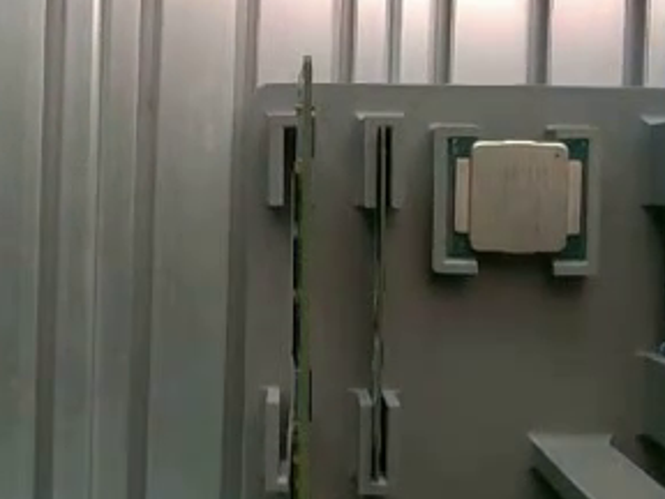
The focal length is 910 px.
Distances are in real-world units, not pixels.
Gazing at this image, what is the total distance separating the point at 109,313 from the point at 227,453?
76 mm

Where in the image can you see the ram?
(305, 287)

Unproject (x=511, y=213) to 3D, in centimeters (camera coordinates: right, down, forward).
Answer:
(6.9, -1.4, 36.0)

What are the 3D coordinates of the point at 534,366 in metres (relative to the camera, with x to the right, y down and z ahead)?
(0.081, 0.047, 0.380)

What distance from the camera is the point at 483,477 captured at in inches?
15.02

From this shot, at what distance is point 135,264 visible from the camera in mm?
374

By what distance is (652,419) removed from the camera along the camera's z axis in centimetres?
37.6

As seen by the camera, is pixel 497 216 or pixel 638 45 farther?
pixel 638 45

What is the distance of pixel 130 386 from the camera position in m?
0.376

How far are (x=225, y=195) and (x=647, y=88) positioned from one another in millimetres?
177

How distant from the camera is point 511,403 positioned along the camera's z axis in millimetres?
381

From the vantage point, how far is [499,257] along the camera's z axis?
1.228 ft

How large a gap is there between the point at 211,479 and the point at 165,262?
0.303ft

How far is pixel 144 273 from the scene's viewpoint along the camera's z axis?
37.4cm

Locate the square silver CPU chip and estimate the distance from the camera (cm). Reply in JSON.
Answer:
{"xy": [518, 197], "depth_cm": 36.0}

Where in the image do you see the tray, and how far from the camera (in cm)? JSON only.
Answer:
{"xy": [488, 403], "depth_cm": 38.0}

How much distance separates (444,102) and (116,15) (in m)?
0.139

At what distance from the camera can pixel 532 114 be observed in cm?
37.3
